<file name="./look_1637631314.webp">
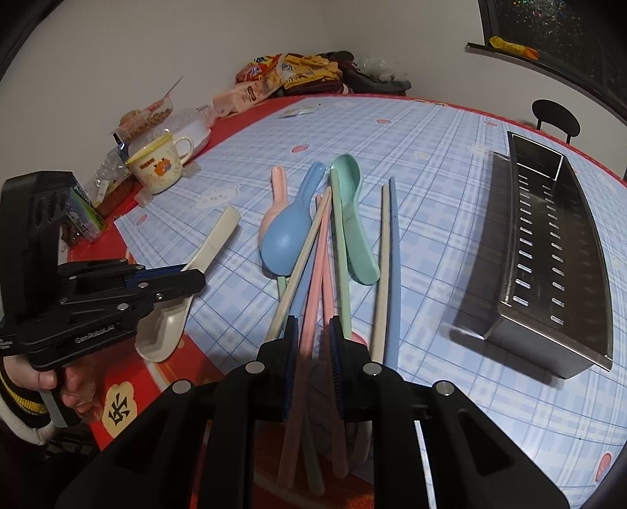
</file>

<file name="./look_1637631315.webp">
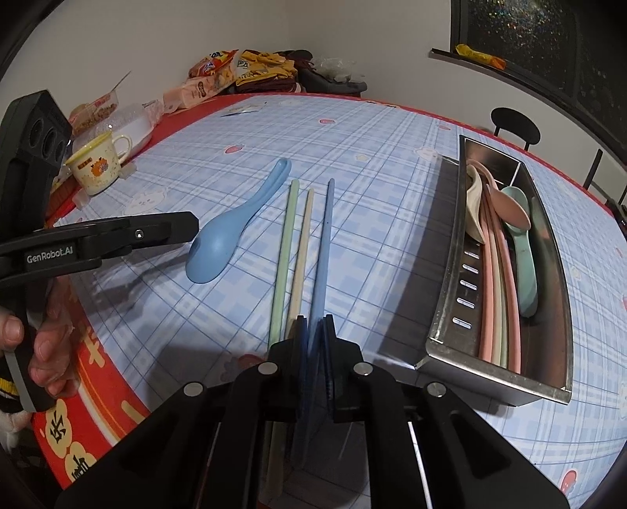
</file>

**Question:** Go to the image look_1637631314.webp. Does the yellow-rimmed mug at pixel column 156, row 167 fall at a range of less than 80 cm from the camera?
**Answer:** Yes

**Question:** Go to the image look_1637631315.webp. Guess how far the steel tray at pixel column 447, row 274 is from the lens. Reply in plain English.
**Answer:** 10.2 cm, roughly.

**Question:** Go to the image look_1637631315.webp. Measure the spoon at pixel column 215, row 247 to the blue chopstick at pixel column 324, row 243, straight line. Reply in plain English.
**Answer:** My estimate is 7.6 cm.

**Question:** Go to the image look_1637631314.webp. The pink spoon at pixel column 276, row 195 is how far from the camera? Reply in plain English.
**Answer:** The depth is 24.2 cm.

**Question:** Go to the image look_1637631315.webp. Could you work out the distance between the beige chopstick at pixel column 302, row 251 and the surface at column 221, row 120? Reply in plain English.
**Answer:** About 41.9 cm apart.

